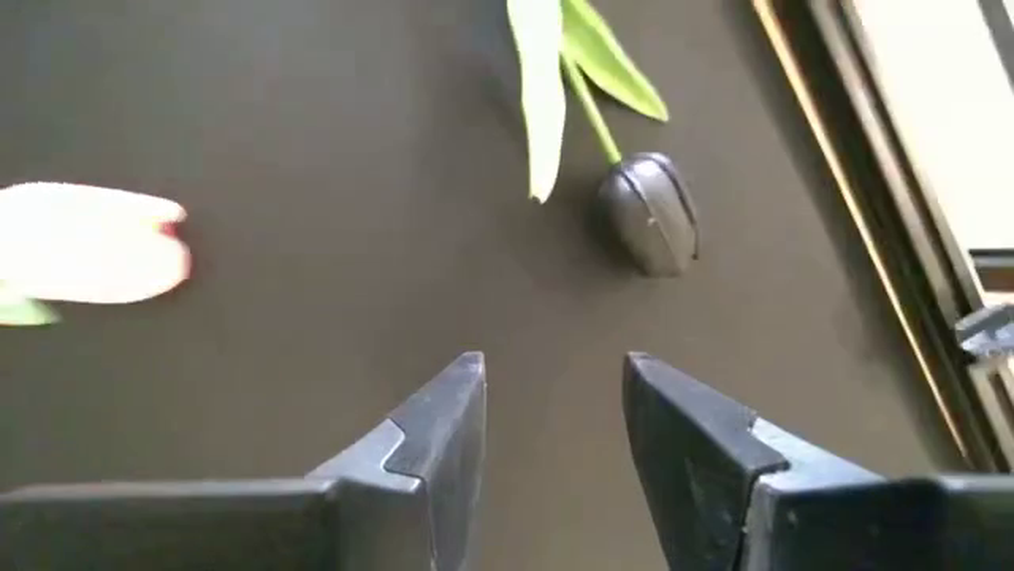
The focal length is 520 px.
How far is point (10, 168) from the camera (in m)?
0.17
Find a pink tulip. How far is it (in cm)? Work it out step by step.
Pixel: (92, 251)
Edge pixels: (95, 187), (95, 302)
Apparent size = 302 - 187 = 115 px
Actual size ≈ 3.6 cm
Depth = focal length × actual size / apparent size = 520 × 3.6 / 115 = 16.3 cm
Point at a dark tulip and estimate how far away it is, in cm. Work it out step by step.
Pixel: (642, 192)
Edge pixels: (625, 159), (682, 272)
Apparent size = √((682 - 625)² + (272 - 159)²) = 127 px
Actual size ≈ 4.8 cm
Depth = focal length × actual size / apparent size = 520 × 4.8 / 127 = 19.7 cm
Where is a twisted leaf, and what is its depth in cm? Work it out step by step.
Pixel: (593, 48)
Edge pixels: (591, 76), (624, 52)
Apparent size = √((624 - 591)² + (76 - 52)²) = 41 px
Actual size ≈ 1.5 cm
Depth = focal length × actual size / apparent size = 520 × 1.5 / 41 = 19.0 cm
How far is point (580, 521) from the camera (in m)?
0.21
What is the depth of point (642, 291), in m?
0.21
